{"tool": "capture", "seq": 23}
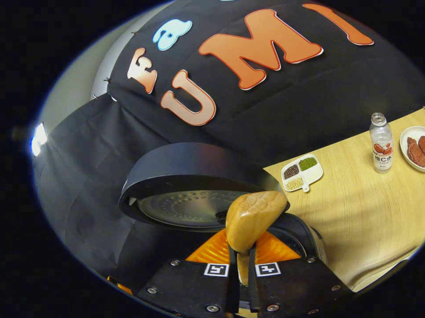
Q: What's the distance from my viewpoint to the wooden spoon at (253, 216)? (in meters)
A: 0.074 m.
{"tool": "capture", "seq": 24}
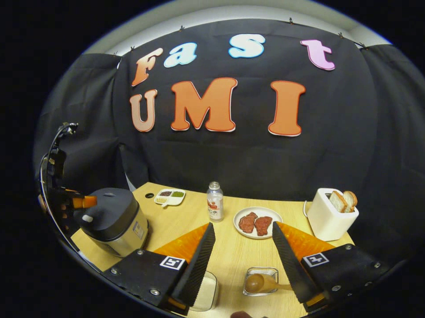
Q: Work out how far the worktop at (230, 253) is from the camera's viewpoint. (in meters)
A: 0.365 m.
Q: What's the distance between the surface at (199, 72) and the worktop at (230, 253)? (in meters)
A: 0.925 m.
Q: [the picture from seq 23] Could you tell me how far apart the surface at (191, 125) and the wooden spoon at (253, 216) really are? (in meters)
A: 0.715 m.
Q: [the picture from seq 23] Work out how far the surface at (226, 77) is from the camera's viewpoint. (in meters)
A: 0.466 m.
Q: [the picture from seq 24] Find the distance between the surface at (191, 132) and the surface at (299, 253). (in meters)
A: 0.756 m.
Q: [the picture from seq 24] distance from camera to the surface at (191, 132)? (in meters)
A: 0.759 m.
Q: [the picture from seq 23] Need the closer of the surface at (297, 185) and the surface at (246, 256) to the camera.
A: The surface at (246, 256).
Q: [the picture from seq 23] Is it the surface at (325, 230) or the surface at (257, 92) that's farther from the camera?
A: The surface at (257, 92).
